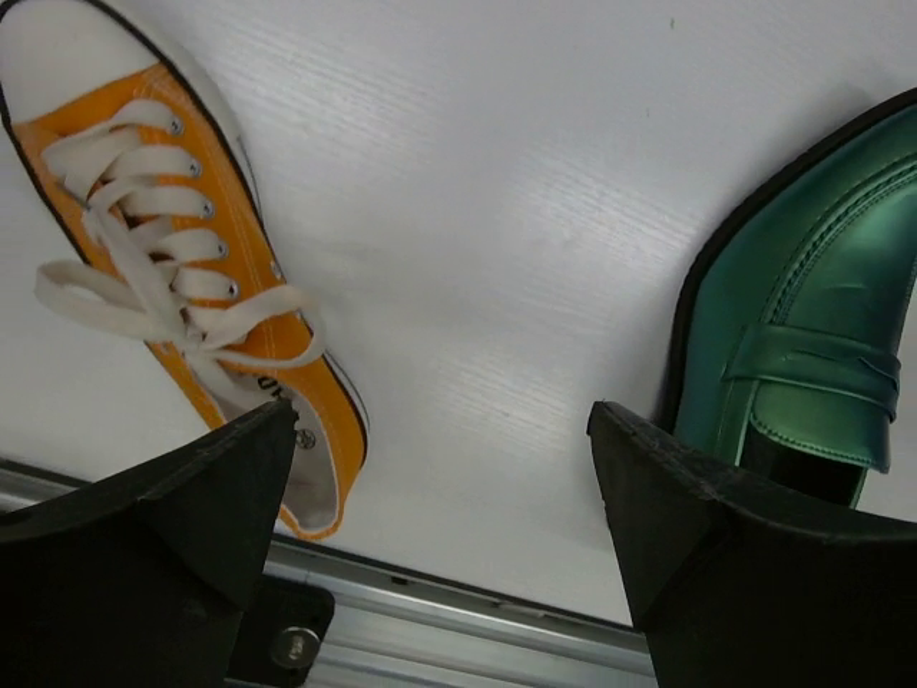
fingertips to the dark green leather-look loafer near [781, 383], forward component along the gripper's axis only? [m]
0.076 m in the pointing direction.
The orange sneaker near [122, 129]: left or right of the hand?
Looks like left.
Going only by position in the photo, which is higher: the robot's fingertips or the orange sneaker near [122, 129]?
The orange sneaker near [122, 129] is higher in the photo.
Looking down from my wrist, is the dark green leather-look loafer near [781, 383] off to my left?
no
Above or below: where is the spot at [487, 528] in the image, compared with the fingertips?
The spot at [487, 528] appears below the fingertips in the image.
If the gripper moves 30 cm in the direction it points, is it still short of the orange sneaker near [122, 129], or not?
no
